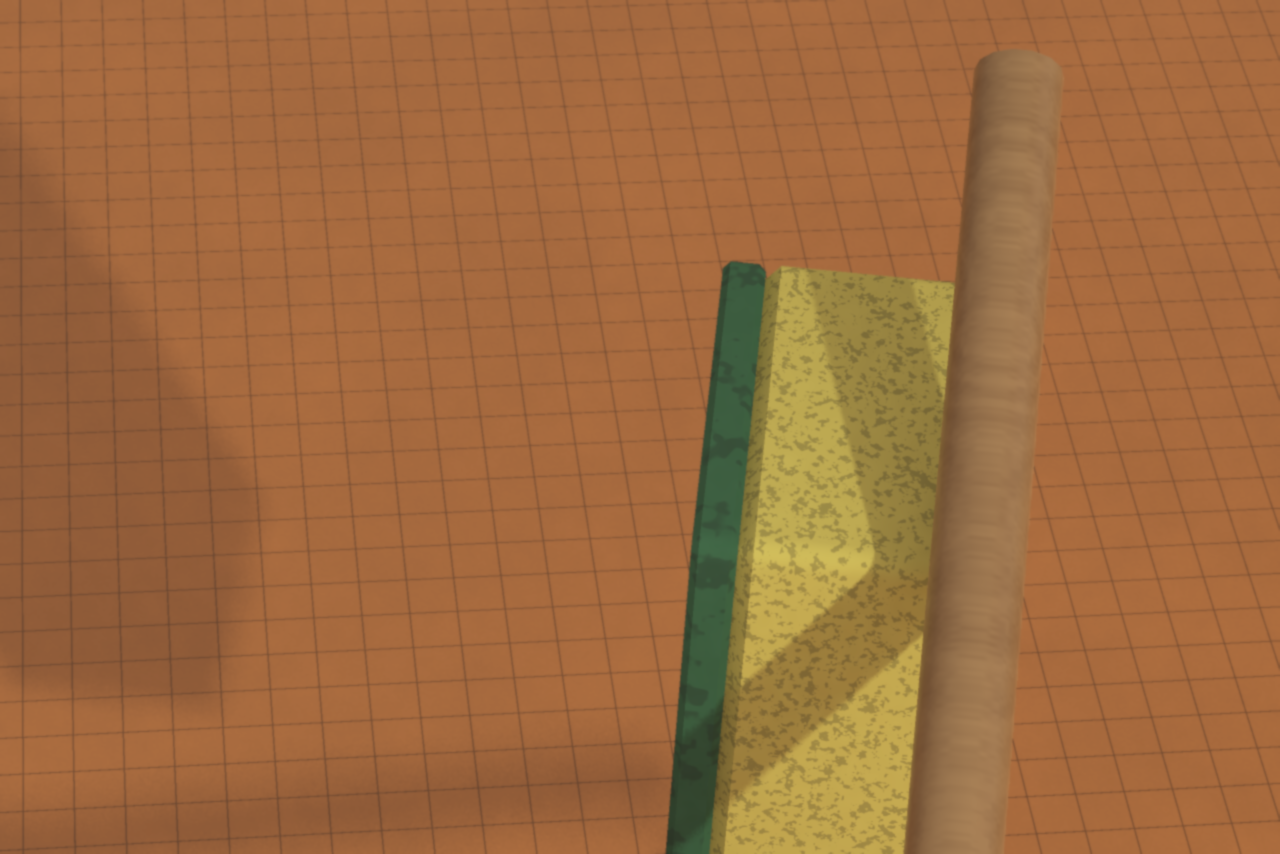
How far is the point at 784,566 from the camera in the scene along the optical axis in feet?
1.65

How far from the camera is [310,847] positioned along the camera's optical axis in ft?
2.60

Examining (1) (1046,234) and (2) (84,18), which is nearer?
(1) (1046,234)

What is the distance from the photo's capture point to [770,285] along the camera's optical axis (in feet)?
1.78

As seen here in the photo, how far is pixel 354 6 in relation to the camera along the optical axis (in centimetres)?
100.0

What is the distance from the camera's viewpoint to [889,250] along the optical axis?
0.94 m

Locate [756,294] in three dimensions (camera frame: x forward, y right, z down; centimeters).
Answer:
(54.0, 1.6, -1.8)

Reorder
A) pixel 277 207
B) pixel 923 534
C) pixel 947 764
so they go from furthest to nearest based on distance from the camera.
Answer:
1. pixel 277 207
2. pixel 923 534
3. pixel 947 764

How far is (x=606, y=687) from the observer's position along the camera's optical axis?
82.9 cm

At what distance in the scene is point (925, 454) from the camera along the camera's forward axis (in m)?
0.52

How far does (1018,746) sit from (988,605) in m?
0.34

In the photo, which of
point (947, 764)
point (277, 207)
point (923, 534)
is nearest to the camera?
point (947, 764)

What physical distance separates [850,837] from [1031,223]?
3.48 inches

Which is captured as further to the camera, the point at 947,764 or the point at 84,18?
the point at 84,18

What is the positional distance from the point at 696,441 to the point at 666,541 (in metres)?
0.03

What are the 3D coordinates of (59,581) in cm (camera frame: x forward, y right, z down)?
(84.4, -12.3, 3.3)

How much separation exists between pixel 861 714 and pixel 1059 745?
12.20 inches

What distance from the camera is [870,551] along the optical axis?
1.653 ft

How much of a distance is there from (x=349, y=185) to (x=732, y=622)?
1.473ft

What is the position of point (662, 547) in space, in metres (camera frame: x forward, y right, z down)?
(0.861, 0.005, 0.026)

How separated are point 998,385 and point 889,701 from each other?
4.7 centimetres

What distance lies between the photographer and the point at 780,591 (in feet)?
1.66
